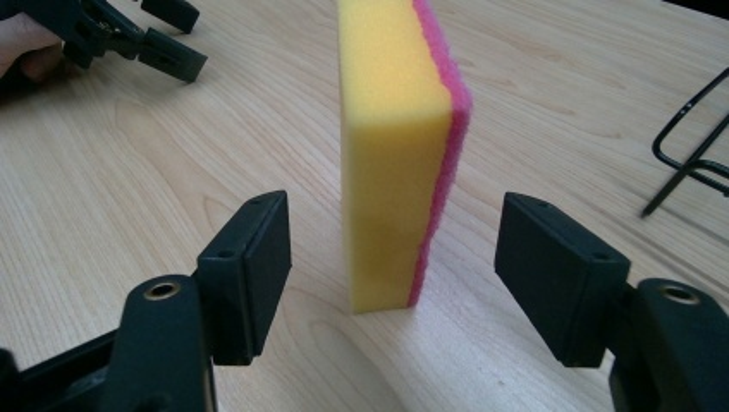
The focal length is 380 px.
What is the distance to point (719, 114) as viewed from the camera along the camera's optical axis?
0.839 ft

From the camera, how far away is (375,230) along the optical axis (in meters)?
0.118

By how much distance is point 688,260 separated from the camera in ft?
0.603

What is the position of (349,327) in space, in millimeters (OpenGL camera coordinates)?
(-6, -53, -164)

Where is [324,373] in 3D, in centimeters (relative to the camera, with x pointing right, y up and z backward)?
(-1.6, -6.8, -15.2)

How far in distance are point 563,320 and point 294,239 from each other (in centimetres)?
14.0

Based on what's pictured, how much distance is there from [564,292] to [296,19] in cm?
34.6

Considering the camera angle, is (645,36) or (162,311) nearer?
(162,311)

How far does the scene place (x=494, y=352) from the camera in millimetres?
156

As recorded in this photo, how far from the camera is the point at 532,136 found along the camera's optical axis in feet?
0.794

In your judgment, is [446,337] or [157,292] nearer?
[157,292]

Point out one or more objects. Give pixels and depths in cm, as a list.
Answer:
- sponge (391, 155): 9.3 cm

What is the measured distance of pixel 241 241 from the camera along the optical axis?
2.94 inches

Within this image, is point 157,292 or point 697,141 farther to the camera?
point 697,141

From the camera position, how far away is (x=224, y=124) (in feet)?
0.823

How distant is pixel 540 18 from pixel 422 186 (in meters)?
0.332

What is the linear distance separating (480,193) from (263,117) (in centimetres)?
15.1

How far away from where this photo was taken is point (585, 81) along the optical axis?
0.281 meters
